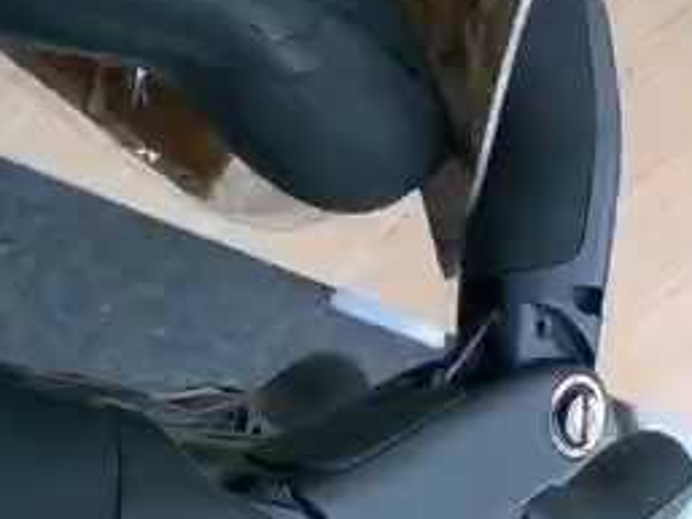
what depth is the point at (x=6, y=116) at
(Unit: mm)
316 mm
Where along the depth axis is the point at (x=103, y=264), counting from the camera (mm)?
1521 mm
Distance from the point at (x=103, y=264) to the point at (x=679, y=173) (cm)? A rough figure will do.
120 cm
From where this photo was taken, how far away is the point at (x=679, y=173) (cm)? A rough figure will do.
40 cm
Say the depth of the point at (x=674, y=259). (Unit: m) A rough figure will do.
0.44 m
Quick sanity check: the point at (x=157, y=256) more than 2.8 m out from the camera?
Nope
